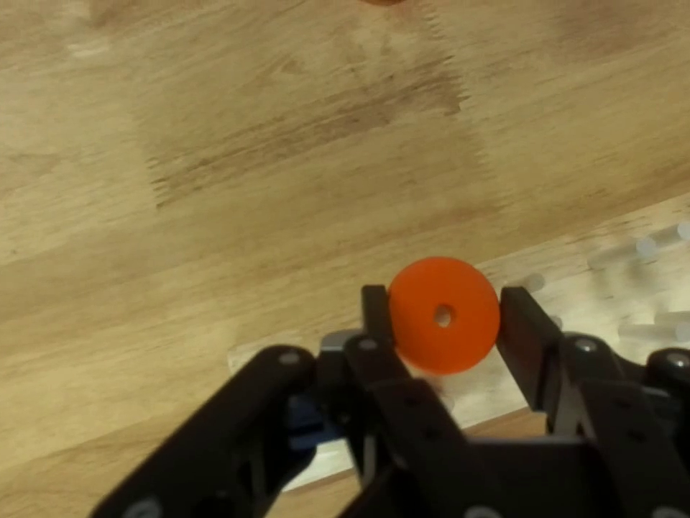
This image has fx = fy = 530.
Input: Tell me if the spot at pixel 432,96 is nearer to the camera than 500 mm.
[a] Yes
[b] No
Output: [a] Yes
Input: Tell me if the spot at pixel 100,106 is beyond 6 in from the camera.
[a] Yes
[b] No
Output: [a] Yes
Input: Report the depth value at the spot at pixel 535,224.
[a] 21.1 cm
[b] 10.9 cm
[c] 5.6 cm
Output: [a] 21.1 cm
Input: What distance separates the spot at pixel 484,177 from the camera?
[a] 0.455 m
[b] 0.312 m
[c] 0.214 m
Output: [c] 0.214 m
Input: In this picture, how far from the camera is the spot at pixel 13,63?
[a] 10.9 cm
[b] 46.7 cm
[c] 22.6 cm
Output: [c] 22.6 cm
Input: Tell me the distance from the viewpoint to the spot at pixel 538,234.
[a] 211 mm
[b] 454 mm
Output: [a] 211 mm
